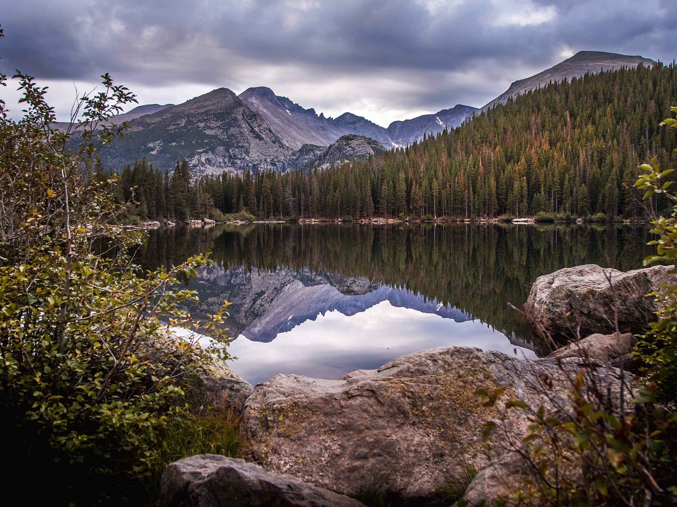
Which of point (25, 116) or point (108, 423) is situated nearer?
point (108, 423)

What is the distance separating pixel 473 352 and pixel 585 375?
1.74m

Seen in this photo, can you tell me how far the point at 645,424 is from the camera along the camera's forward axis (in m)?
3.06

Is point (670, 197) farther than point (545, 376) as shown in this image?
Yes

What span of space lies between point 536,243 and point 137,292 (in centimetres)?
4106

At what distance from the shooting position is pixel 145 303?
163 inches

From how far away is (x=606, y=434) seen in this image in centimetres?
206

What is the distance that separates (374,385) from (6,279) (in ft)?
13.0

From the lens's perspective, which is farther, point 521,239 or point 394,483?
point 521,239

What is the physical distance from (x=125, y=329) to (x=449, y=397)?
3768 millimetres

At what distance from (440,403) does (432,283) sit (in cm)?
1733

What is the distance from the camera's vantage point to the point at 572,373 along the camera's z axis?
5.99 m

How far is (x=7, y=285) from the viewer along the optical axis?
3.82 m

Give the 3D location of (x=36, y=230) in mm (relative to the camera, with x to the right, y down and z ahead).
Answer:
(-3937, -302, 5492)

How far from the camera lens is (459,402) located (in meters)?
4.95

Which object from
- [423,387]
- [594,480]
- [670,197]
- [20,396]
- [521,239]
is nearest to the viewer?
[594,480]

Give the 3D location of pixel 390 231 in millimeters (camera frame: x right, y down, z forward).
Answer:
(9077, -3727, 72750)

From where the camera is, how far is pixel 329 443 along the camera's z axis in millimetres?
4605

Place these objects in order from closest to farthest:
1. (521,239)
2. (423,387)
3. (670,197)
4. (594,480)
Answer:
(594,480)
(670,197)
(423,387)
(521,239)

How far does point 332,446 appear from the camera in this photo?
459 cm

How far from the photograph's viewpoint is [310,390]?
543 cm

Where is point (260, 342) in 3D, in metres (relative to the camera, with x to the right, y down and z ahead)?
(-2.49, 2.82, 13.35)

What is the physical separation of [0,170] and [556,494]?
277 inches
